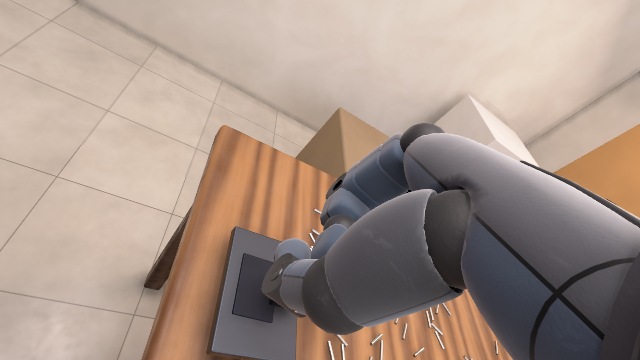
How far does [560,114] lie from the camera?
222.4cm

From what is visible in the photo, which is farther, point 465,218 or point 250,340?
point 250,340

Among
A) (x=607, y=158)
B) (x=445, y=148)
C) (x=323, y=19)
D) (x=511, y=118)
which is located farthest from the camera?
(x=511, y=118)

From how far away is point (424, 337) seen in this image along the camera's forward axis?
64.8cm

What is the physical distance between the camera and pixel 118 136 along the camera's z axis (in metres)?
1.335

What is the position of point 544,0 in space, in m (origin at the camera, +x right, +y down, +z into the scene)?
(1.204, -0.963, 1.675)

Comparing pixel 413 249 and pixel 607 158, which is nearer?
pixel 413 249

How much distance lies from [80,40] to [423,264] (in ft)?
6.527

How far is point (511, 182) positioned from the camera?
63 mm

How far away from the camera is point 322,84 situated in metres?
2.019

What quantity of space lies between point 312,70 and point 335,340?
5.631ft

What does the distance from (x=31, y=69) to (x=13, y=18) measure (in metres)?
0.312

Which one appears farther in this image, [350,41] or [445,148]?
[350,41]

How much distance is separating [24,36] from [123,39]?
42.4 cm

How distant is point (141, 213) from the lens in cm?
120.4

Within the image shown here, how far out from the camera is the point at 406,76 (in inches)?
78.25

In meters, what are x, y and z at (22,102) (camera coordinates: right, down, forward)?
(-1.126, -0.293, 1.181)

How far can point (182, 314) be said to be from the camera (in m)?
0.408

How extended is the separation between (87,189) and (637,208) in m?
2.588

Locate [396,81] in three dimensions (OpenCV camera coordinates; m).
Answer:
(0.493, -0.635, 2.012)

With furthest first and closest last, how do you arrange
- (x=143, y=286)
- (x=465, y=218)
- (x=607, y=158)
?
(x=607, y=158) > (x=143, y=286) > (x=465, y=218)

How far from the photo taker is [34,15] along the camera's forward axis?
4.718ft

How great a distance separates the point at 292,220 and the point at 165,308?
273 millimetres
